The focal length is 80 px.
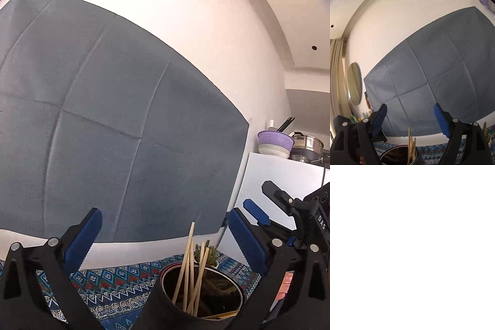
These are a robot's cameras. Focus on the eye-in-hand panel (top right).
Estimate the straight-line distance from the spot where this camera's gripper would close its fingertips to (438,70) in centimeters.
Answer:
28.7

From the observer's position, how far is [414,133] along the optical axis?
44.5 centimetres

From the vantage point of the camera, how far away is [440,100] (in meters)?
0.365

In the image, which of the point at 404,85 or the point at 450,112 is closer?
the point at 450,112

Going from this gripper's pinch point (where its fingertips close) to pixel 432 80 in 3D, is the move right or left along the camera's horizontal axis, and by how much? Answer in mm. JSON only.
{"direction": "right", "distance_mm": 101}

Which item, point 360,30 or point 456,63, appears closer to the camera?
point 456,63

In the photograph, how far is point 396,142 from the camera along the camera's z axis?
53.1cm

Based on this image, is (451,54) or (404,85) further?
(404,85)

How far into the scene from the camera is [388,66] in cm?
51.5

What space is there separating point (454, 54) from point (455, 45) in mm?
47

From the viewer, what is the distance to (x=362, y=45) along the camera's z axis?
724mm

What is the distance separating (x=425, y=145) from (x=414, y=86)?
0.425m

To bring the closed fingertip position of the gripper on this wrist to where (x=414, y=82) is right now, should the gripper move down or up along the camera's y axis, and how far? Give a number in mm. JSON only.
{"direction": "up", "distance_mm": 39}

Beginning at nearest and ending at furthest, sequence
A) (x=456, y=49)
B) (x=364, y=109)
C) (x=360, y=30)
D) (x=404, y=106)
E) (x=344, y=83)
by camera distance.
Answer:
1. (x=456, y=49)
2. (x=404, y=106)
3. (x=364, y=109)
4. (x=360, y=30)
5. (x=344, y=83)

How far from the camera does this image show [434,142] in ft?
1.237

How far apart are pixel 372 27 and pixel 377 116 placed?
943 millimetres

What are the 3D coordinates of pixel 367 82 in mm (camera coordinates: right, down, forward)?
(-429, -2, 662)

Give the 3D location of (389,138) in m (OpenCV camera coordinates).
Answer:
(-0.204, 0.515, 0.569)

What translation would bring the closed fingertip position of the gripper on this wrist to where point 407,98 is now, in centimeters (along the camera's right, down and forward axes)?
(-2.3, 5.3, 32.3)

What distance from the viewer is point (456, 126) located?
2.69 inches

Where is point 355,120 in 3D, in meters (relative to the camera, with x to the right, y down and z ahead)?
(-0.772, 0.512, 0.768)

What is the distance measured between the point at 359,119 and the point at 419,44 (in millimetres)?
1033

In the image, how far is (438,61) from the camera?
361mm

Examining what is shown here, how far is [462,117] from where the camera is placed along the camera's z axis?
0.310 metres

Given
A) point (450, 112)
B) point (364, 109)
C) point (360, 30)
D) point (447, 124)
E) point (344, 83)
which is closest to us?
point (447, 124)

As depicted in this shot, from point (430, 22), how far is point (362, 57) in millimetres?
749

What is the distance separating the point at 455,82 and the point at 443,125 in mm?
300
